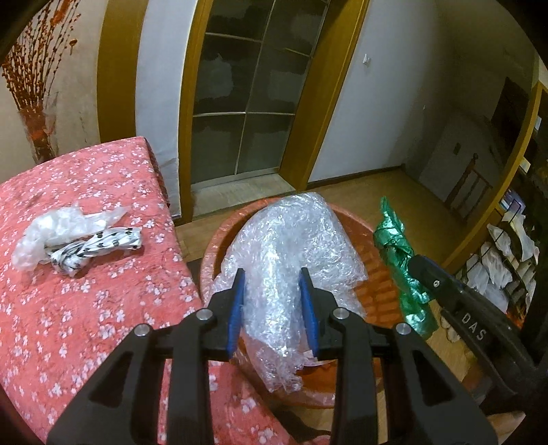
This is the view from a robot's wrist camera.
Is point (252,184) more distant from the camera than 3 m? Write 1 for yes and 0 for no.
0

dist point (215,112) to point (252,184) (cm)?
67.0 cm

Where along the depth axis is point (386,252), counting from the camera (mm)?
170 mm

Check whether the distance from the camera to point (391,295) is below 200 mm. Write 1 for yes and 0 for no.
0

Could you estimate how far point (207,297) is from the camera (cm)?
17.3 cm

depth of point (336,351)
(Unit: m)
0.061 m

